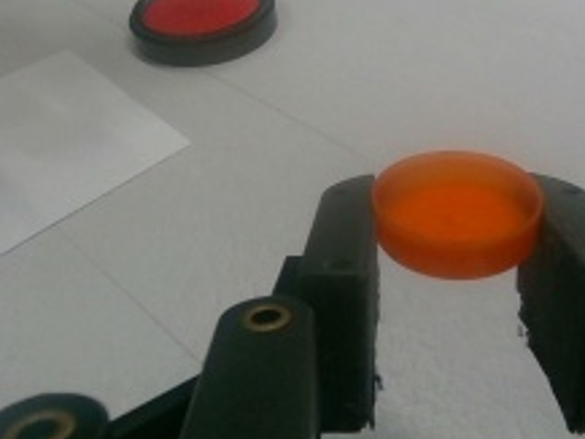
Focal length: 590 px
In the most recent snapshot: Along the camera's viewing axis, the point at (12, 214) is 22.5 centimeters out.
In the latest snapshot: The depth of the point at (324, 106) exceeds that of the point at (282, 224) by 4.1 centimeters.
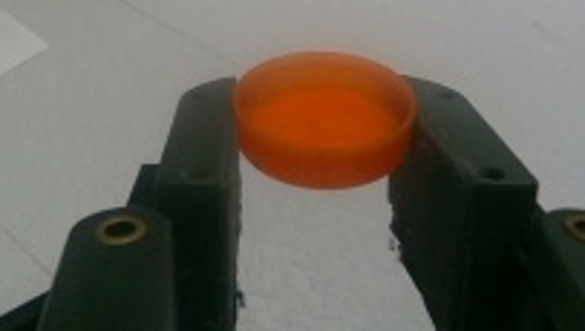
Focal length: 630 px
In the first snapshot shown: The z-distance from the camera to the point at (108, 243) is 20.8 centimeters.
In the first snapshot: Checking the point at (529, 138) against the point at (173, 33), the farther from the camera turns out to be the point at (173, 33).
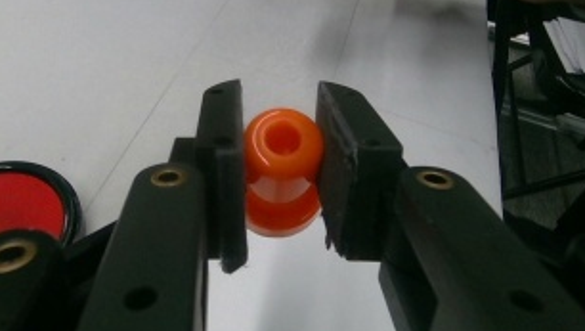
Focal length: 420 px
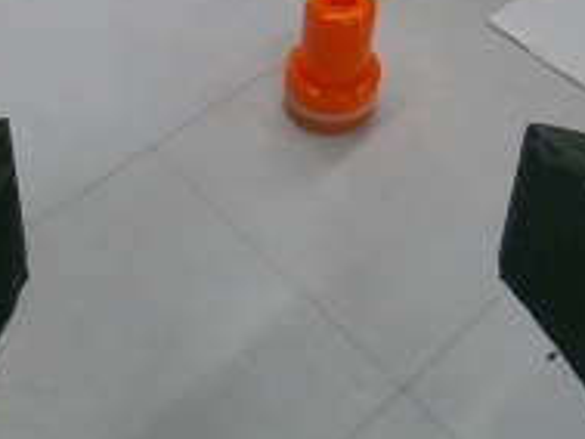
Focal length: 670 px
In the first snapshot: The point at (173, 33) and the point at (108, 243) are 11.3 centimeters apart.
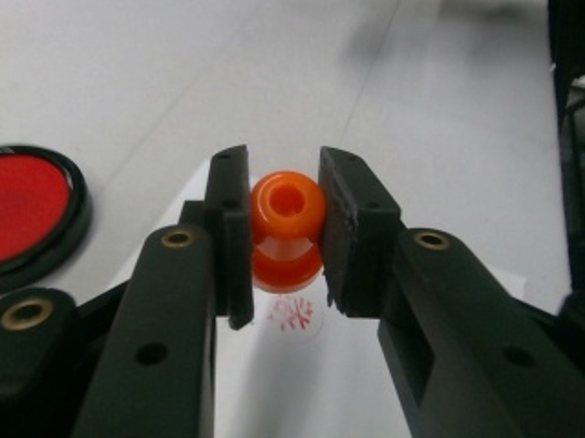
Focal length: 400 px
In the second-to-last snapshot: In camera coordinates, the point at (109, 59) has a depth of 20.0 centimeters.
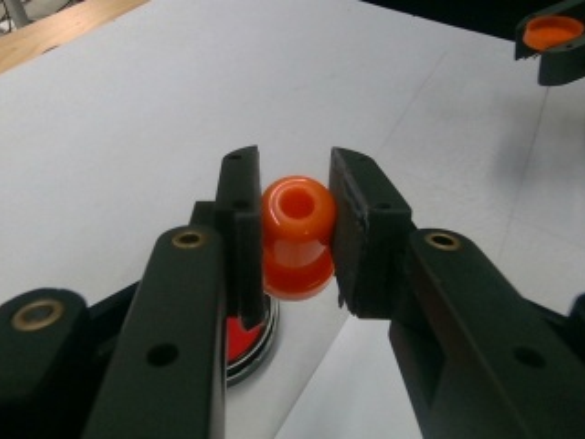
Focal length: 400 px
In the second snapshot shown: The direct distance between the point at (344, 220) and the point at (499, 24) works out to 10.6 centimeters.
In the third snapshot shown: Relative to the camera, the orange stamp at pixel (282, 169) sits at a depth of 9.6 centimeters.
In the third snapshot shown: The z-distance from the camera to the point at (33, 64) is 22.9 centimeters.
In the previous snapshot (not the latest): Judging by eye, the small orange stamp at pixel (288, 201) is 9.9 centimeters from the camera.
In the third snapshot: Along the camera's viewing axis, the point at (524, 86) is 148.3 centimeters out.
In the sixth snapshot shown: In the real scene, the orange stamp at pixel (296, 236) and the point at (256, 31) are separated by 33.9 centimeters, point to point.
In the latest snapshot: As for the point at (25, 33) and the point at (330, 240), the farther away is the point at (25, 33).
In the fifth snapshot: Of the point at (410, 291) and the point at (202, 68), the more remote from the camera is the point at (202, 68).
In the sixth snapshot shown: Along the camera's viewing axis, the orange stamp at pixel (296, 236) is 9.9 centimeters out.
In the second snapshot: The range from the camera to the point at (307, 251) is 17.0 centimeters.
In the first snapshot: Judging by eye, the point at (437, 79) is 24.5 centimeters from the camera.
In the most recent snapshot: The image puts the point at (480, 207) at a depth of 25.6 centimeters.
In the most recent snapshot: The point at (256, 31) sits 38.1 centimeters from the camera.
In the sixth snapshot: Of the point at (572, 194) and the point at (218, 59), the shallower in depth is the point at (572, 194).
